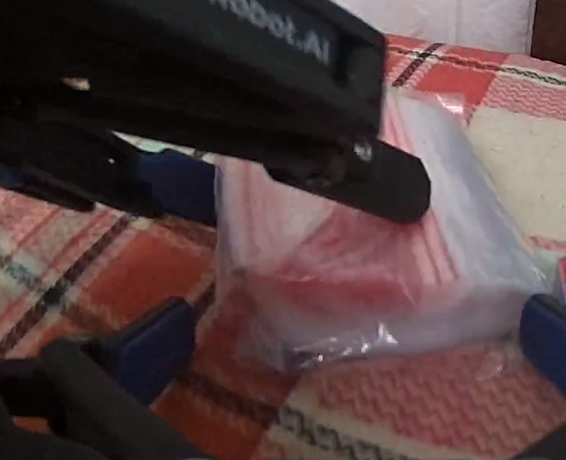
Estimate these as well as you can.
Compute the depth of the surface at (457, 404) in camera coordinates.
roughly 13.3 cm
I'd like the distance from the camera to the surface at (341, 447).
roughly 12.9 cm
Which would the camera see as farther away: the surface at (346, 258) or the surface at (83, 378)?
the surface at (346, 258)
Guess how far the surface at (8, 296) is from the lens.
roughly 18.0 cm
